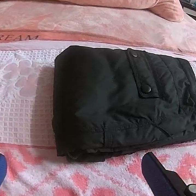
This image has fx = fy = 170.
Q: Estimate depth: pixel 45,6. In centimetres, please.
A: approx. 75.2 cm
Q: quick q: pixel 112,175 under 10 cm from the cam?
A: no
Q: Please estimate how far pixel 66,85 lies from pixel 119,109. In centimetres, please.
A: approx. 10.2 cm
